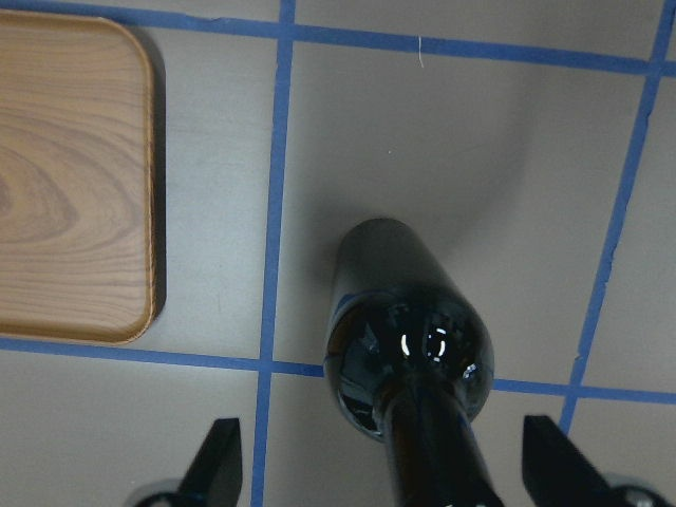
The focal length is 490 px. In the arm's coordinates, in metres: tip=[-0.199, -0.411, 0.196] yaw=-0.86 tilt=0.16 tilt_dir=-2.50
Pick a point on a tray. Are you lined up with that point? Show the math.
Tray: pixel (64, 180)
Where the gripper would land: (378, 430)
Gap right in the picture: about -0.206 m
Gap up in the picture: about 0.058 m
Picture right, in the arm's axes = (cos(yaw), sin(yaw)) = (cos(-0.86), sin(-0.86)) = (0.652, -0.758)
Picture up, in the arm's axes = (-sin(yaw), cos(yaw)) = (0.758, 0.652)
Move = gap right * picture right + gap up * picture up = -0.206 * (0.652, -0.758) + 0.058 * (0.758, 0.652) = (-0.090, 0.194) m
Goal = tip + move = (-0.199, -0.411) + (-0.090, 0.194) = (-0.289, -0.217) m
Length of the move = sqrt((-0.090)^2 + 0.194^2) = 0.214 m
Lined up (within 0.02 m)? 0.214 >= 0.02, so no
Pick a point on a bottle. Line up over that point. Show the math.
Bottle: pixel (408, 318)
Where the gripper would land: (378, 430)
Gap right in the picture: about 0.013 m
Gap up in the picture: about 0.023 m
Picture right, in the arm's axes = (cos(yaw), sin(yaw)) = (cos(-0.86), sin(-0.86)) = (0.652, -0.758)
Picture up, in the arm's axes = (-sin(yaw), cos(yaw)) = (0.758, 0.652)
Move = gap right * picture right + gap up * picture up = 0.013 * (0.652, -0.758) + 0.023 * (0.758, 0.652) = (0.026, 0.005) m
Goal = tip + move = (-0.199, -0.411) + (0.026, 0.005) = (-0.173, -0.406) m
Length of the move = sqrt(0.026^2 + 0.005^2) = 0.026 m
Lined up before moving (within 0.02 m)? 0.026 >= 0.02, so no
